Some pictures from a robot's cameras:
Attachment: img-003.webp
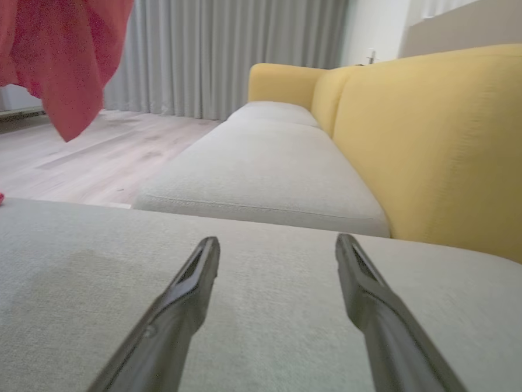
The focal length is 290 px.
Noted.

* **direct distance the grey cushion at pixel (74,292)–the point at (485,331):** 38.0 centimeters
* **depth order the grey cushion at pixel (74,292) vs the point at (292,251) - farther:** the point at (292,251)
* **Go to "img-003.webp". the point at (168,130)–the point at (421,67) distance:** 252.8 centimeters
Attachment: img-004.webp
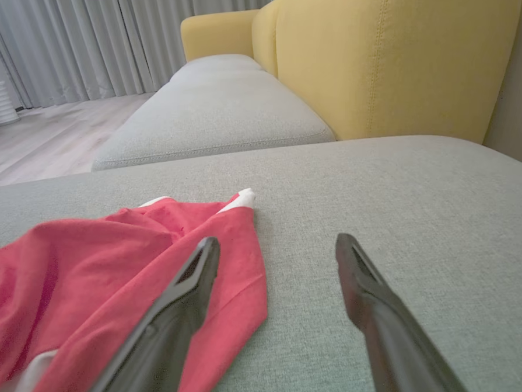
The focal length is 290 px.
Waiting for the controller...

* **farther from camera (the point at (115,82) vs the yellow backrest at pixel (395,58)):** the point at (115,82)
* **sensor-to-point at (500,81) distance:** 57.2 centimeters
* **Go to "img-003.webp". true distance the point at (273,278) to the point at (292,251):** 6.5 centimeters
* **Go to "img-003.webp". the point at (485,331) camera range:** 24.9 centimeters
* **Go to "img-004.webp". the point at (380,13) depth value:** 52.4 centimeters
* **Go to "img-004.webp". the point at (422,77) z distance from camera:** 54.7 centimeters
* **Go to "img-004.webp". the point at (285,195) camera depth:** 30.8 centimeters
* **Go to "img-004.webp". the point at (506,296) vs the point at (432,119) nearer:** the point at (506,296)
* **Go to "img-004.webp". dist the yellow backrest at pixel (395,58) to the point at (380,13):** 7.9 centimeters
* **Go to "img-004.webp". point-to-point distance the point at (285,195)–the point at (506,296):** 20.2 centimeters
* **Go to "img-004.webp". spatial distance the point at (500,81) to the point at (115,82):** 380.4 centimeters
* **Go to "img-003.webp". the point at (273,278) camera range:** 29.0 centimeters
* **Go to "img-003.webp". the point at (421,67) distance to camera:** 68.8 centimeters
